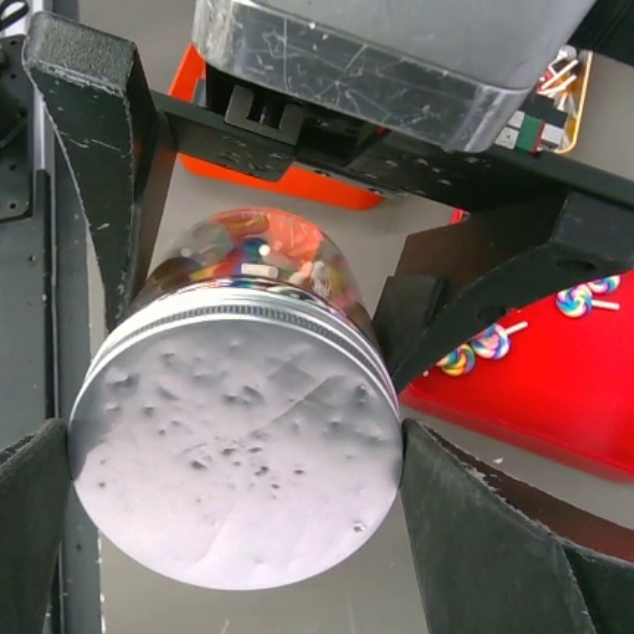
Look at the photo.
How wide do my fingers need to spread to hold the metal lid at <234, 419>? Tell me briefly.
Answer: Width-wise, the metal lid at <234, 419> comes in at 0.079 m.
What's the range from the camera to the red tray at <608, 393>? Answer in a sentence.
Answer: The photo places the red tray at <608, 393> at a depth of 0.403 m.
